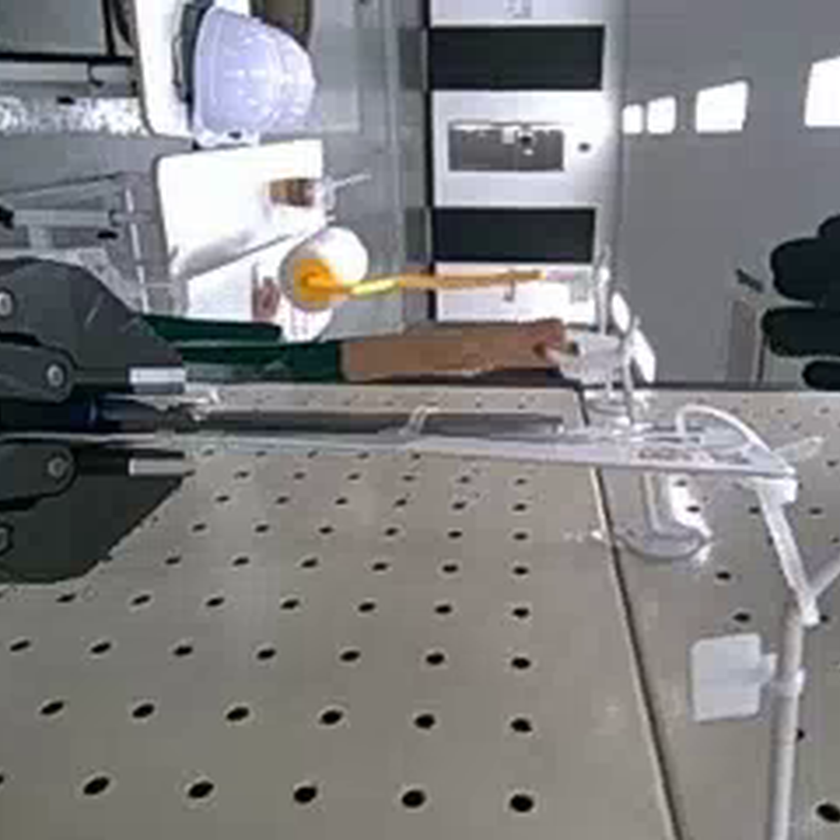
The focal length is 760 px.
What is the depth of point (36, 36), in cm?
217.3
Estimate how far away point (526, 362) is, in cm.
30.6
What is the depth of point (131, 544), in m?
0.330
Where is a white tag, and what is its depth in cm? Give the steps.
Pixel: (729, 663)
Endpoints: (695, 679), (772, 673)
Size in pixels = √((772 − 695)² + (679 − 673)²) = 77 px
Physical size ≈ 1.5 cm
Distance = focal length × physical size ÷ size in pixels = 760 × 1.5 ÷ 77 = 14.8 cm
